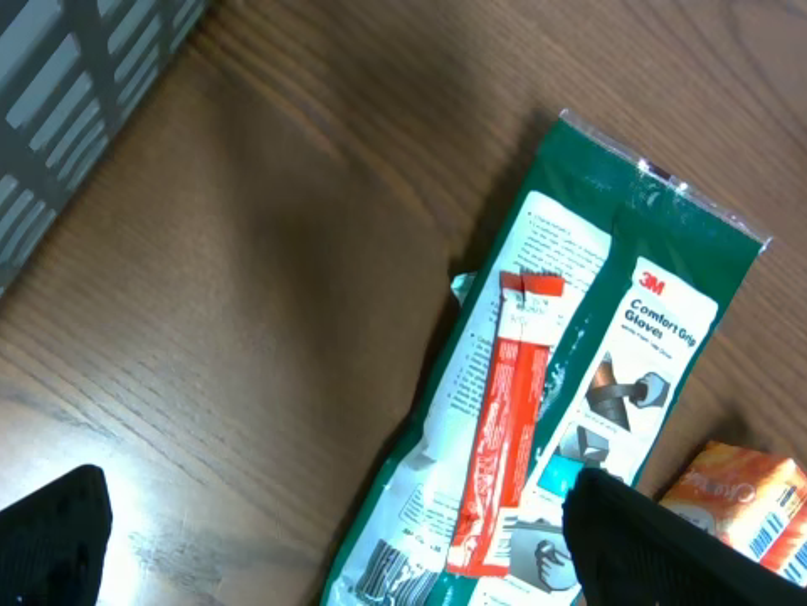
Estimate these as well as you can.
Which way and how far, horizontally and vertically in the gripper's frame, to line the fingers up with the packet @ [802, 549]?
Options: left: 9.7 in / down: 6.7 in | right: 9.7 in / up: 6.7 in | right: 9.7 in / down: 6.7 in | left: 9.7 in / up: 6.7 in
right: 9.7 in / down: 6.7 in
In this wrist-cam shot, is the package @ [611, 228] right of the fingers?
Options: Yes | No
Yes
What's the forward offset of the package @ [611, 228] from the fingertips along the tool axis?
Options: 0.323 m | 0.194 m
0.194 m
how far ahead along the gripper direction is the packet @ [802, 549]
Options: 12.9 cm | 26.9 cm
12.9 cm
